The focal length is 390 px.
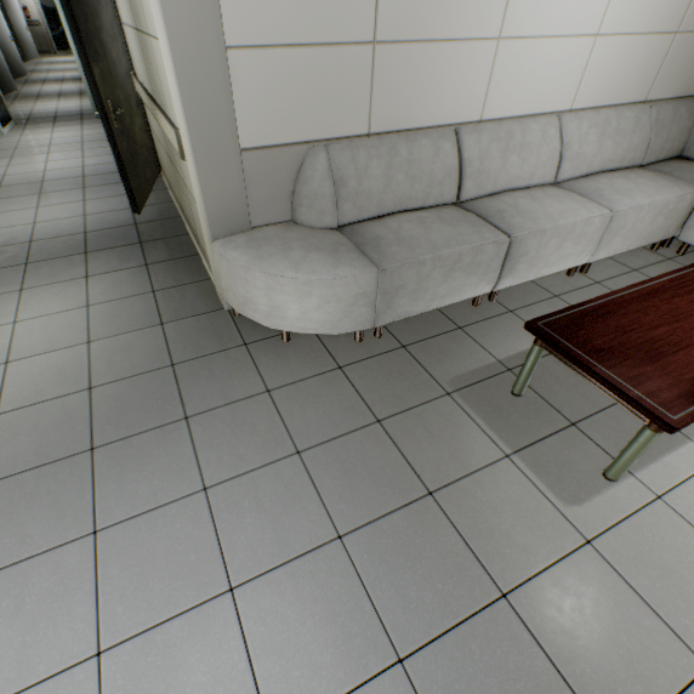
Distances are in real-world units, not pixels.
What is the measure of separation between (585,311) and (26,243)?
16.1 ft

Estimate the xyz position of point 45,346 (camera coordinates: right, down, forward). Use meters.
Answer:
(-2.13, 0.00, 2.65)

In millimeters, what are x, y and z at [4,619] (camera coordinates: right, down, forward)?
(-1348, 1070, 1427)

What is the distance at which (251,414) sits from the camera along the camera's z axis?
7.38ft

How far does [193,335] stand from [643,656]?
9.43 feet

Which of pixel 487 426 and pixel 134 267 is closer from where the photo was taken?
pixel 487 426

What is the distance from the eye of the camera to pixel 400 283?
8.30 ft

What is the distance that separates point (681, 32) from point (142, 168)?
17.9 feet

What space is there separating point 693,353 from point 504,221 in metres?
1.46

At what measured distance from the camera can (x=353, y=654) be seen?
4.60 ft

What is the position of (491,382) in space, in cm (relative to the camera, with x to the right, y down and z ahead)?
(92, 23, 252)

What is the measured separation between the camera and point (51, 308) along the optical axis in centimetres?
299

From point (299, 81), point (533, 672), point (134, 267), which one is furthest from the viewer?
point (134, 267)

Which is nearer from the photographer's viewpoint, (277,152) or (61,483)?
(61,483)

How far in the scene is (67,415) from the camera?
86.4 inches

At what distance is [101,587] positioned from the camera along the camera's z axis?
5.01ft

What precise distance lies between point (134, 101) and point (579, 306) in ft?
17.2

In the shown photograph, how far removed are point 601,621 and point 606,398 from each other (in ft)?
4.37

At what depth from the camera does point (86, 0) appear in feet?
11.7

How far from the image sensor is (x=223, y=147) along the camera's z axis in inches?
93.5

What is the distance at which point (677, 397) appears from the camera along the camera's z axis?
5.71 ft

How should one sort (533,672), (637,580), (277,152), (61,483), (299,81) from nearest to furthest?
(533,672)
(637,580)
(61,483)
(299,81)
(277,152)

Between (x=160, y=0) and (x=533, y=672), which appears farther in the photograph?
(x=160, y=0)
